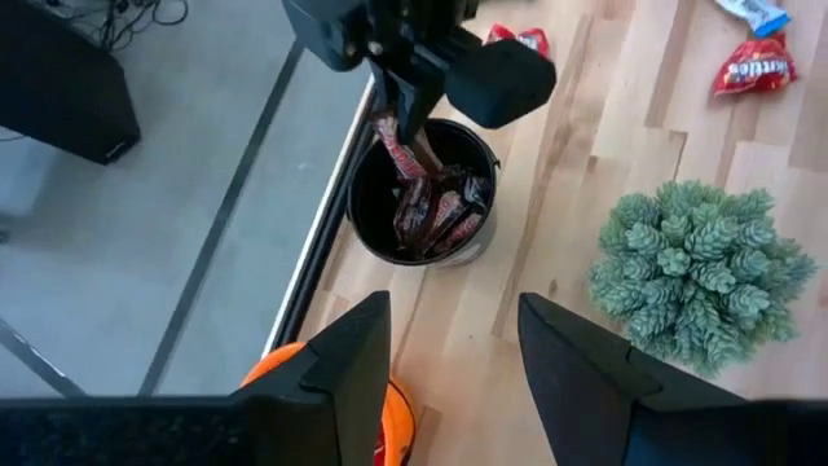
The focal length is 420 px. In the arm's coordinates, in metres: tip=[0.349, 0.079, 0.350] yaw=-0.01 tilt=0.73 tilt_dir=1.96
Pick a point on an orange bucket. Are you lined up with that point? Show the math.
Orange bucket: at (395, 421)
Where the gripper would land if it went straight down: (543, 357)
Gap right in the image ≈ -0.114 m
Gap up in the image ≈ -0.053 m
Image right, in the arm's axes = (cos(yaw), sin(yaw)) = (cos(-0.01), sin(-0.01)) = (1.000, -0.010)
Image up, in the arm's axes = (-sin(yaw), cos(yaw)) = (0.010, 1.000)
Move = gap right × image right + gap up × image up = -0.114 × (1.000, -0.010) + (-0.053) × (0.010, 1.000) = (-0.115, -0.052) m
Goal = tip + move = (0.349, 0.079) + (-0.115, -0.052) = (0.234, 0.027) m
Length of the move = √((-0.115)² + (-0.052)²) = 0.126 m
Lined up (within 0.02 m)? 0.126 ≥ 0.02, so no
